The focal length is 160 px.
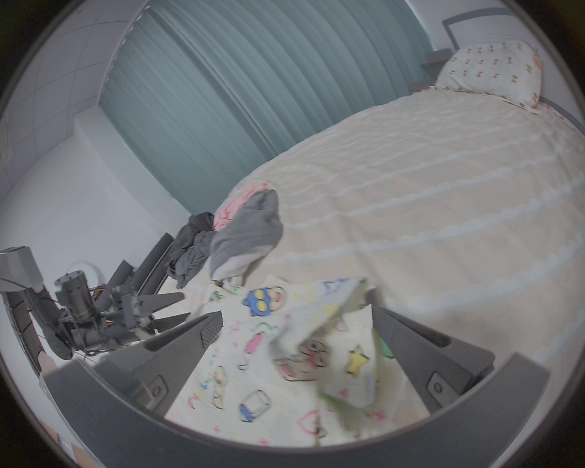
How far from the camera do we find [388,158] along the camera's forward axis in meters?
0.293

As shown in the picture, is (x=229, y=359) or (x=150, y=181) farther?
(x=150, y=181)

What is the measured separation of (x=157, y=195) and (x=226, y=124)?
1563 mm

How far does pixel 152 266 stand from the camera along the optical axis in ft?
5.186

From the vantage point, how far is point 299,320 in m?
0.126

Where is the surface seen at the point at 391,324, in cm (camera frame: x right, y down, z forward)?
(5.2, 4.7, 6.8)

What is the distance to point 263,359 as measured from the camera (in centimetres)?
11.5

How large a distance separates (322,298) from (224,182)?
1.921 metres

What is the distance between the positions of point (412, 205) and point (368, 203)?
70 millimetres

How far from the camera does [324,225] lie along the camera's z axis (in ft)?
0.866

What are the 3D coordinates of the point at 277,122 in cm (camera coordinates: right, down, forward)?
(-12.7, -97.7, 119.3)

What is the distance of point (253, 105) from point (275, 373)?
161.0cm

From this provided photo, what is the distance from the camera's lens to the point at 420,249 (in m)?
0.144

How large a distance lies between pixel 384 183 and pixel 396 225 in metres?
0.107

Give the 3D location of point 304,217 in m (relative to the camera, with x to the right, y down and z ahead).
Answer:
(0.025, -0.035, 0.318)

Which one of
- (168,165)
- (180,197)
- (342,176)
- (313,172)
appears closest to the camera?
(342,176)

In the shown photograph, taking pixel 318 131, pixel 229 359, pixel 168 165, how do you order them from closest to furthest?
pixel 229 359 → pixel 318 131 → pixel 168 165

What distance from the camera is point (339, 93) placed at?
95.4cm

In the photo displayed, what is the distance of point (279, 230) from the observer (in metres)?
0.326

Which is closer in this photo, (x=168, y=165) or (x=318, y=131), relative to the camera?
(x=318, y=131)

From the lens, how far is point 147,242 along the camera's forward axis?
1.734m

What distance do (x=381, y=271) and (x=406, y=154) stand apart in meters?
0.275
